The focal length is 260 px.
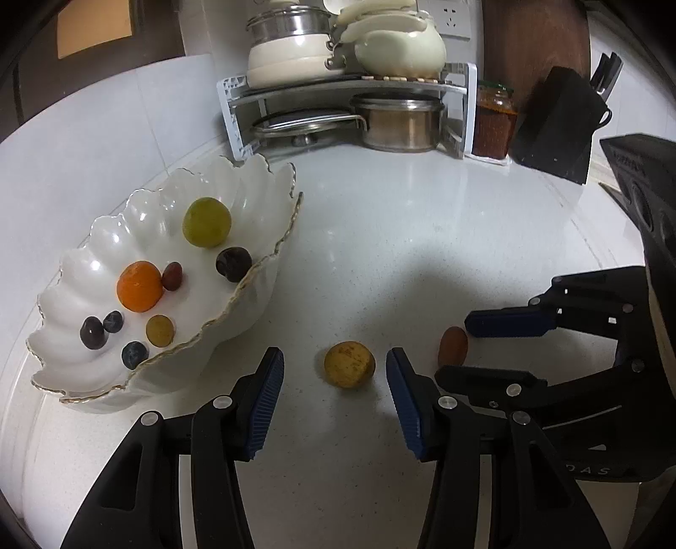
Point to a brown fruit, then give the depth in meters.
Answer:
(452,345), 0.137 meters

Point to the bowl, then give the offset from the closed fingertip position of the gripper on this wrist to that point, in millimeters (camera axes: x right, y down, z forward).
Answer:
[168,236], offset (-193, -93, 122)

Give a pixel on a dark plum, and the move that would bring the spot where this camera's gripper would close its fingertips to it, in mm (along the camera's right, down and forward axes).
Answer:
(234,263), offset (-76, -52, 54)

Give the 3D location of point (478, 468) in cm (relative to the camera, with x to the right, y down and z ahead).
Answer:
(3.6, 4.6, 4.6)

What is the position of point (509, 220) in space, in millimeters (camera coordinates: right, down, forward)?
(196, -75, 238)

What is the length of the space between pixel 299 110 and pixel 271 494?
637 millimetres

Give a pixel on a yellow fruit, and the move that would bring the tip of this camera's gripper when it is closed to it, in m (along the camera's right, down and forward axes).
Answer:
(350,363), offset (0.008, 0.005, -0.001)

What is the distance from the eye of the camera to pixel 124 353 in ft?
0.460

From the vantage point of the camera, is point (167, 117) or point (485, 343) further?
point (167, 117)

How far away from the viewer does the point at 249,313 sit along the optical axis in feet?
0.442

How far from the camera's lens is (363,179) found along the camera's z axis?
1.051 ft

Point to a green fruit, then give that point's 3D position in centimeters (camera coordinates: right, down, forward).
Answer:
(206, 221), at (-11.5, -5.8, 20.8)

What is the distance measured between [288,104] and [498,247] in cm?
56.7

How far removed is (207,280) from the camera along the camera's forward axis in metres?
0.204

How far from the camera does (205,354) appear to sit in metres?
0.119

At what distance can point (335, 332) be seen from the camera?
168 millimetres

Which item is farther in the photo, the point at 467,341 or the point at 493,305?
the point at 493,305

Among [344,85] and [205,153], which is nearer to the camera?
[344,85]

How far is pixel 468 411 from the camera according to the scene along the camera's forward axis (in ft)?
0.226

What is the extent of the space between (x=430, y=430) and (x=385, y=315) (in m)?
0.110

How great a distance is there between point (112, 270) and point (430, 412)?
321 mm

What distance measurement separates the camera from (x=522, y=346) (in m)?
0.141

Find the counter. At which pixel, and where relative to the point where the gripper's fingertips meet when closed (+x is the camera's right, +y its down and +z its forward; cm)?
(421, 219), offset (8.8, -10.2, 11.6)
